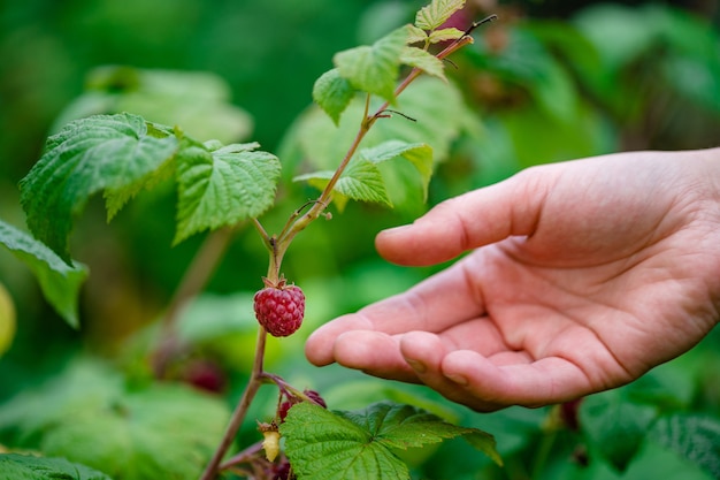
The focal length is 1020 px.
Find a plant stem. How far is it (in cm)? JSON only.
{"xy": [353, 149], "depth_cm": 35.9}
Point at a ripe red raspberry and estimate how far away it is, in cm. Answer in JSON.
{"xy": [280, 309], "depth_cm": 35.4}
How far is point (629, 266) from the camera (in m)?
0.425
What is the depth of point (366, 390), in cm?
45.5
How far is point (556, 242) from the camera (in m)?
0.430
